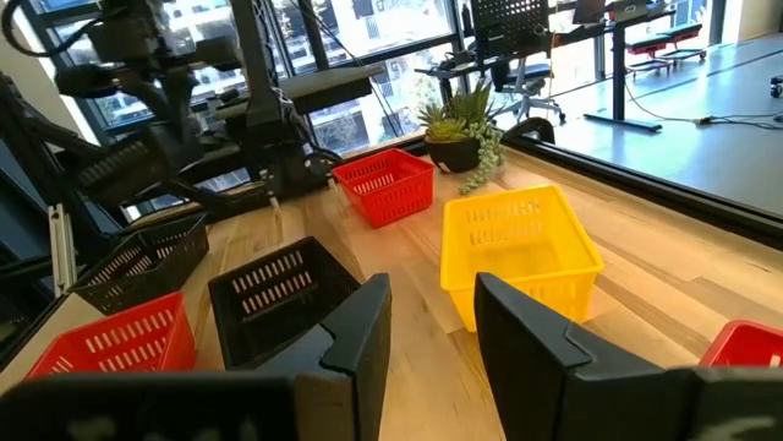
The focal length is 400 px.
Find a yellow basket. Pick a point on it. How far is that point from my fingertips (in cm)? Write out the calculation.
Where the fingertips would meet: pixel (436, 290), depth ≈ 10.9 cm
Yellow basket: pixel (515, 237), depth ≈ 41.2 cm
Forward = object depth - fingertip depth = 41.2 - 10.9 = 30.3 cm
Right of the fingertips ≈ 11.1 cm
Down from the fingertips ≈ -0.3 cm
Straight-line distance = √(forward² + right² + down²) = √(30.3² + 11.1² + (-0.3)²) = 32.3 cm
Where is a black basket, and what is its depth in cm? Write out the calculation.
Position in the image: (173, 251)
Edge pixels: (74, 292), (207, 242)
Size in the image = √((207 - 74)² + (292 - 242)²) = 142 px
Real size ≈ 17.5 cm
Depth = focal length × real size / size in the image = 400 × 17.5 / 142 = 49.3 cm
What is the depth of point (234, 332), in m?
0.34
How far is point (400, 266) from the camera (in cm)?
42.5
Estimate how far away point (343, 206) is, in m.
0.61
